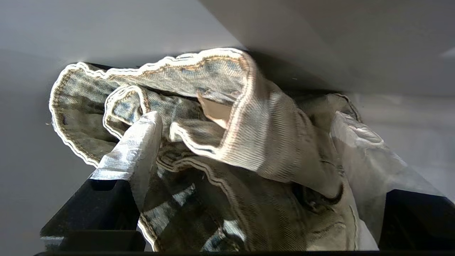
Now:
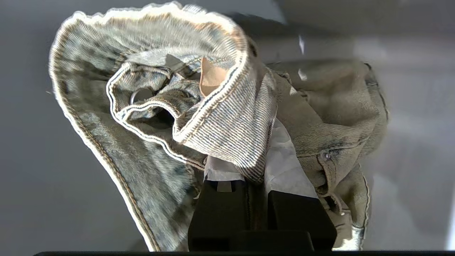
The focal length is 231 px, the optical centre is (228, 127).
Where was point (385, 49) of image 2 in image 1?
[367, 102]
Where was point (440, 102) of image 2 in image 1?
[422, 153]
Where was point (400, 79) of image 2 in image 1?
[383, 130]
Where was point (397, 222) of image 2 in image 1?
out of view
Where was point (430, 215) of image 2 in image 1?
out of view
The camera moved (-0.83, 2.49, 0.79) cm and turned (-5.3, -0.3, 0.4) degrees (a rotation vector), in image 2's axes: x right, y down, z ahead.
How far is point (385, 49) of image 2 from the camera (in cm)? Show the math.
In image 1: (367, 102)
Lens distortion: small
Corrected for the turn = (367, 102) rotated by (5.3, 0.3, -0.4) degrees = (370, 79)
Parallax in y = 79 - 49 = 30 px
Pixels from centre = 79 - 127 = -48 px
Depth = (focal length * move down - pixels from centre * move ahead) / parallax = (231 * 2.49 - (-48) * 0.79) / 30 = (575.19 - (-37.92)) / 30 = 613.11 / 30 = 20.4 cm
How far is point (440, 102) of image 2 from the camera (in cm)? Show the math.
In image 1: (422, 153)
Lens distortion: small
Corrected for the turn = (422, 153) rotated by (5.3, 0.3, -0.4) degrees = (423, 130)
Parallax in y = 130 - 102 = 28 px
Pixels from centre = 130 - 127 = 3 px
Depth = (focal length * move down - pixels from centre * move ahead) / parallax = (231 * 2.49 - 3 * 0.79) / 28 = (575.19 - 2.37) / 28 = 572.82 / 28 = 20.5 cm
